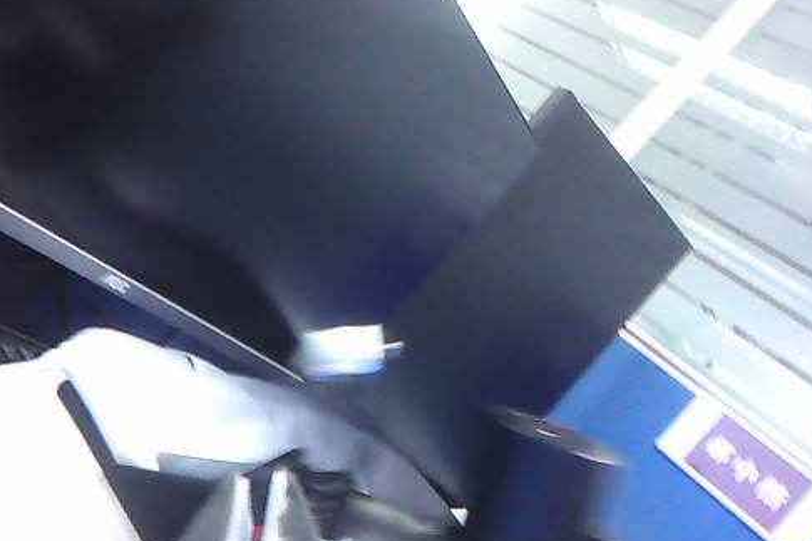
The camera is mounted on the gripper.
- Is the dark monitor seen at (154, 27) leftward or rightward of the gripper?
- Going by the photo, left.
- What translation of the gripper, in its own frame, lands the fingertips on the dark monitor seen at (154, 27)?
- It's 11.4 cm to the left, 7.9 cm down and 42.6 cm forward in the gripper's frame.
